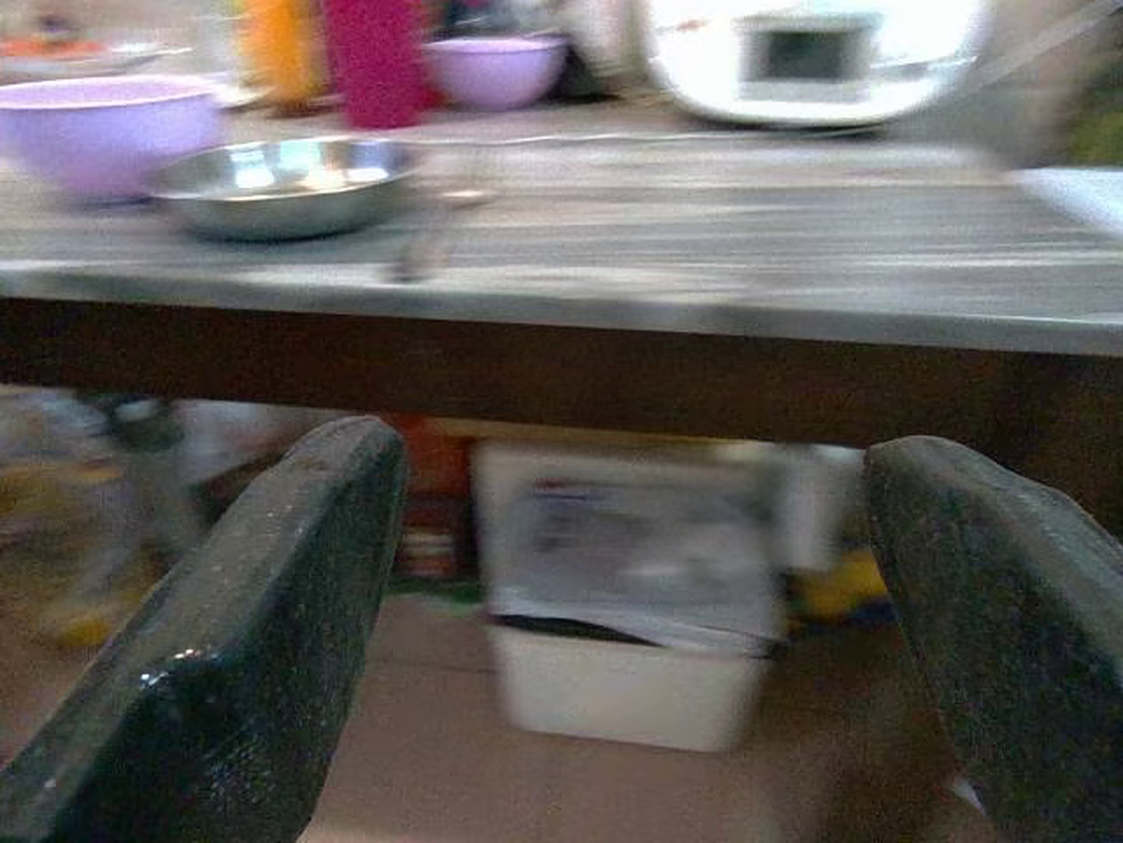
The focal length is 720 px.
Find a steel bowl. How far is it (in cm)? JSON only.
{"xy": [299, 174], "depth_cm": 46.1}
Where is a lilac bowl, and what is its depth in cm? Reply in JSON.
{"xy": [493, 74], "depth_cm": 74.5}
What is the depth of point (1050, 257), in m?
0.365
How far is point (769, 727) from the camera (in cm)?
92.8
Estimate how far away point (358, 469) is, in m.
0.083
